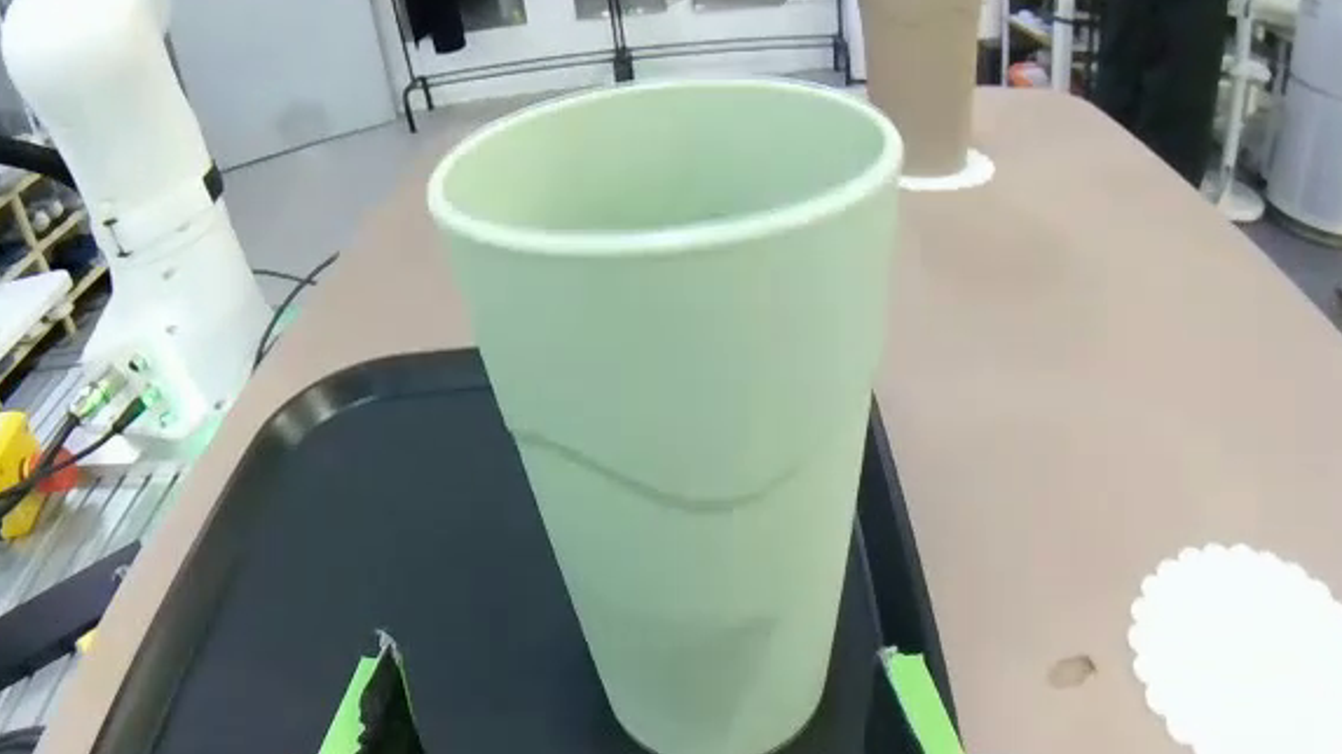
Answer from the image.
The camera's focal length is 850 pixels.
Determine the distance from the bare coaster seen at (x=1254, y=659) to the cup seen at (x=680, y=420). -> 0.217 meters
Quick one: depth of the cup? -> 0.137 meters
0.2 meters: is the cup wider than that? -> no
